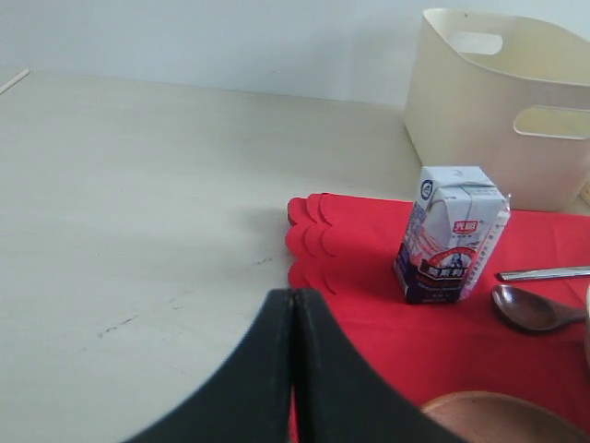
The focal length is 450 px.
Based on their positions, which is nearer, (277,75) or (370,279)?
(370,279)

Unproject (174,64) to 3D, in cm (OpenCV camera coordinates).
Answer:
(-17.0, -19.6, 65.3)

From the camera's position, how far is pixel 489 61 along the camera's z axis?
2.016 feet

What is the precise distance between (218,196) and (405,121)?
0.963 ft

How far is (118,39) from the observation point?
0.64 m

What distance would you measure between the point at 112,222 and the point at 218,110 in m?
0.26

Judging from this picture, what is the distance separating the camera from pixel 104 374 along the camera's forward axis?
28.9cm

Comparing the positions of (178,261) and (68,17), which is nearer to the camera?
(178,261)

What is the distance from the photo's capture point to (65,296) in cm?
33.6

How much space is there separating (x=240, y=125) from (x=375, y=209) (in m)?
0.25

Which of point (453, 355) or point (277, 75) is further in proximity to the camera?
point (277, 75)

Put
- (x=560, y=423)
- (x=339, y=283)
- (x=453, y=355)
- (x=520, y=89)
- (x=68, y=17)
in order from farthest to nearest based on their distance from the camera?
1. (x=68, y=17)
2. (x=520, y=89)
3. (x=339, y=283)
4. (x=453, y=355)
5. (x=560, y=423)

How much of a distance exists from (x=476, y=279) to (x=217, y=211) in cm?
23.4

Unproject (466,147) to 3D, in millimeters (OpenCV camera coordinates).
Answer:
(170, -53, 446)

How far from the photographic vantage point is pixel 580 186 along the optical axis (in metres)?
0.46

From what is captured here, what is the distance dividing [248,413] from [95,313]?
0.30 m

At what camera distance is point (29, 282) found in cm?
34.4

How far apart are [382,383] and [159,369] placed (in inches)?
9.98

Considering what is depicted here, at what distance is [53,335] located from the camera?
30.9 centimetres

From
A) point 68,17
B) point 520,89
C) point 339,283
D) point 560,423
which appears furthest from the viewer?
point 68,17

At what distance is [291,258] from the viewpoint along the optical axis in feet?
1.28

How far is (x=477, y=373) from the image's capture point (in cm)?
30.8

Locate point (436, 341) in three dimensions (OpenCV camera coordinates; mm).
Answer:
(102, 100, 326)
